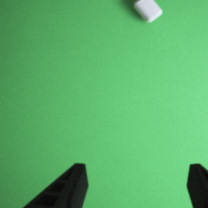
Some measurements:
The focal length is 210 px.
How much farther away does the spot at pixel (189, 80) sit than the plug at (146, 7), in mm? 41
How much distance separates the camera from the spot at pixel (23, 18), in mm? 297
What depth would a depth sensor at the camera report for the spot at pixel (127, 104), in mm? 307
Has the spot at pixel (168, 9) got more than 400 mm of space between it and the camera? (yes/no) no
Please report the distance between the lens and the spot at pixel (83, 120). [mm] 326
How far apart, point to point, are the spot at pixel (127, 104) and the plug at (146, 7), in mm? 141
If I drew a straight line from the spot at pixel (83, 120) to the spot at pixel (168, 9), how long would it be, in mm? 206
